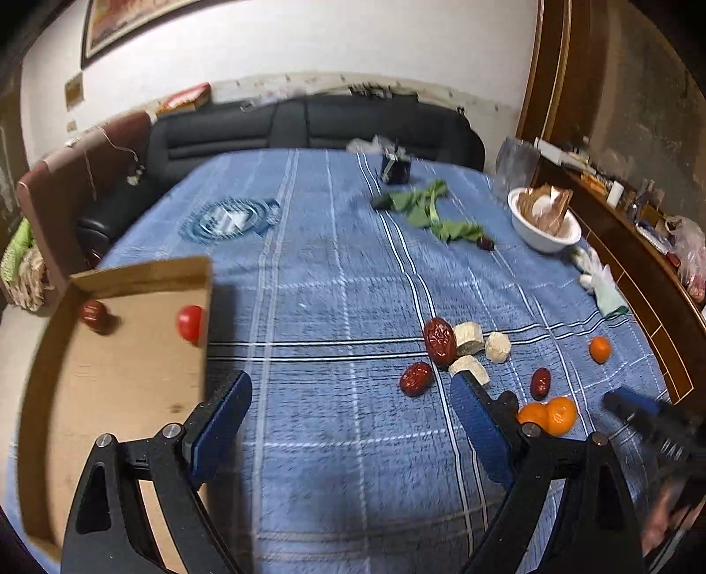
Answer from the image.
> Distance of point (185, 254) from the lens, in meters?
Depth: 0.294 meters.
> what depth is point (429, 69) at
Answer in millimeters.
1027 millimeters or so.
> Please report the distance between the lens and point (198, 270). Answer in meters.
0.239 meters or so.
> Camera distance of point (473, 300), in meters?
I'd estimate 0.277 meters.
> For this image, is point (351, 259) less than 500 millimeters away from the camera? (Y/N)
Y
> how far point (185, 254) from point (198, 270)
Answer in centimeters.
Approximately 8.3 centimeters.
